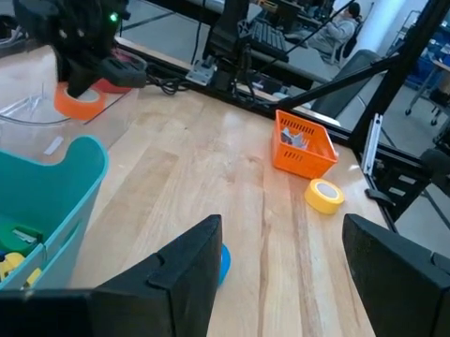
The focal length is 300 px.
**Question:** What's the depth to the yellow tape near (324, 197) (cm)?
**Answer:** That's 47.3 centimeters.

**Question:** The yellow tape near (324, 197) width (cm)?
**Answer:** Roughly 5.7 centimeters.

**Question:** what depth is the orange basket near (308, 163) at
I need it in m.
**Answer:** Maybe 0.527 meters.

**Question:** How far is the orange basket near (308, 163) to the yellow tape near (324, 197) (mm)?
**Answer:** ~79 millimeters

